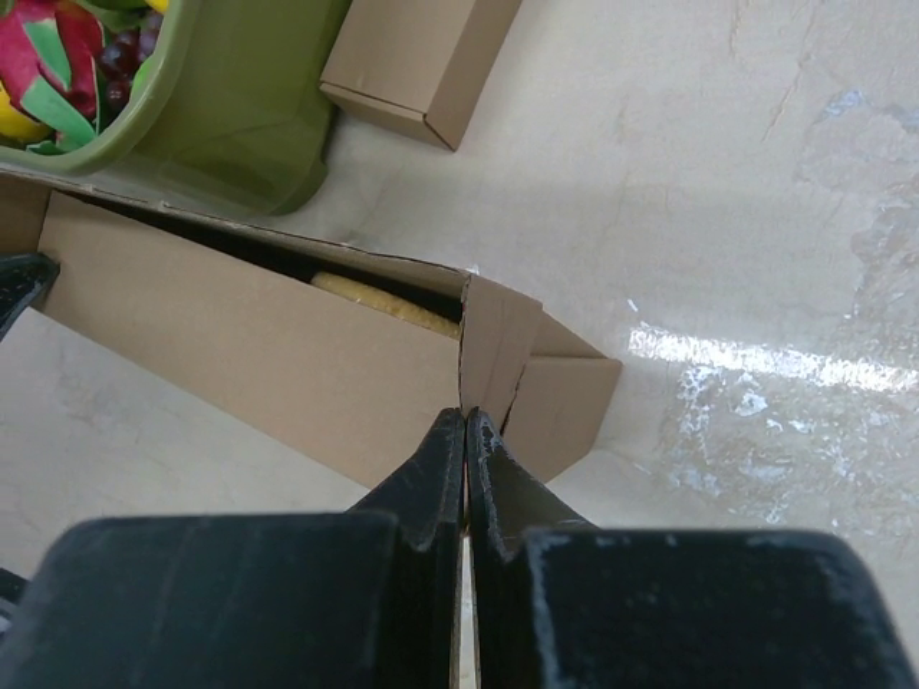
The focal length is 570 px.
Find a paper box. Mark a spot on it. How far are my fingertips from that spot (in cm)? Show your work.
Where the fingertips would meet: at (465, 421), depth: about 14.9 cm
Paper box: at (333, 376), depth: about 19.5 cm
Forward = object depth - fingertip depth = 19.5 - 14.9 = 4.6 cm
Right of the fingertips: about -4.6 cm
Down from the fingertips: about -1.0 cm
Straight-line distance = sqrt(forward^2 + right^2 + down^2) = sqrt(4.6^2 + (-4.6)^2 + (-1.0)^2) = 6.6 cm
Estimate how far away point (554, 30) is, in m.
0.38
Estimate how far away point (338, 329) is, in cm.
19.4
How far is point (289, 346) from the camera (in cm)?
20.4
